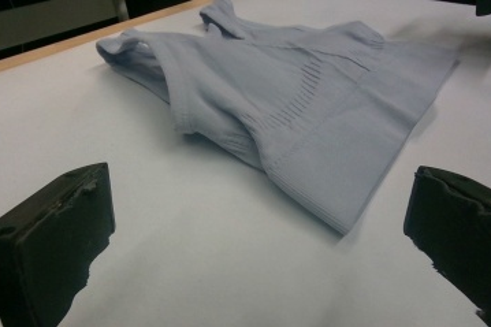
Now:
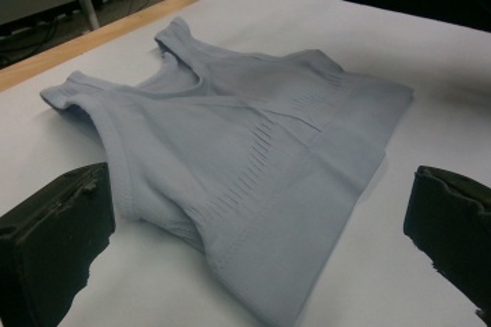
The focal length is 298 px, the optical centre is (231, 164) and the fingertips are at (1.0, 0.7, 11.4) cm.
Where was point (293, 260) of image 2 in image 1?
[348, 174]
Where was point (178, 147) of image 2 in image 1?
[230, 73]
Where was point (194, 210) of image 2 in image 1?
[250, 117]
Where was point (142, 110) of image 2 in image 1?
[196, 44]
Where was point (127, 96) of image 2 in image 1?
[182, 35]
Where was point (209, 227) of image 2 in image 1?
[264, 134]
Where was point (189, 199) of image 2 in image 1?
[244, 109]
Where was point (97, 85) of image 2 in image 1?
[151, 32]
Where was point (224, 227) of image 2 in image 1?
[279, 137]
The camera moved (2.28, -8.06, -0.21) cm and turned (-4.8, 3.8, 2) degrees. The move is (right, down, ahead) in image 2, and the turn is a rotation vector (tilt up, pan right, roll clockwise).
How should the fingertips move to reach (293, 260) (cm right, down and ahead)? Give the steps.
Match in image 1: (348, 174)
Lens distortion: small
With the camera's turn undone = (348, 174) rotated by (4.8, -3.8, -2) degrees = (326, 145)
Parallax in y = 145 - 260 = -115 px
Pixels from centre = 145 - 164 = -19 px
Depth = (focal length × move down - pixels from centre × move ahead) / parallax = (298 × (-8.06) - (-19) × (-0.21)) / (-115) = (-2401.88 - 3.99) / (-115) = -2405.87 / (-115) = 20.9 cm
Right of the camera = (x - centre x) × depth / focal length = (293 - 231) × 20.9 / 298 = 4.3 cm
Down from the camera = (y - centre y) × depth / focal length = (260 - 164) × 20.9 / 298 = 6.7 cm
From the fingertips = (right, down, depth) - fingertips = (4.3, 6.7, 20.9) - (1.0, 0.7, 11.4) = (3.3, 6.0, 9.5) cm
If I closed now, would that point be between the fingertips? no
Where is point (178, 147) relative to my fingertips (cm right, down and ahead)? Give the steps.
Match in image 1: (230, 73)
Lens distortion: small
With the camera's turn undone = (230, 73) rotated by (4.8, -3.8, -2) degrees = (206, 45)
Parallax in y = 45 - 147 = -102 px
Pixels from centre = 45 - 164 = -119 px
Depth = (focal length × move down - pixels from centre × move ahead) / parallax = (298 × (-8.06) - (-119) × (-0.21)) / (-102) = (-2401.88 - 24.99) / (-102) = -2426.87 / (-102) = 23.8 cm
Right of the camera = (x - centre x) × depth / focal length = (178 - 231) × 23.8 / 298 = -4.2 cm
Down from the camera = (y - centre y) × depth / focal length = (147 - 164) × 23.8 / 298 = -1.4 cm
From the fingertips = (right, down, depth) - fingertips = (-4.2, -1.4, 23.8) - (1.0, 0.7, 11.4) = (-5.2, -2.1, 12.4) cm
If I closed now, would that point be between the fingertips? no
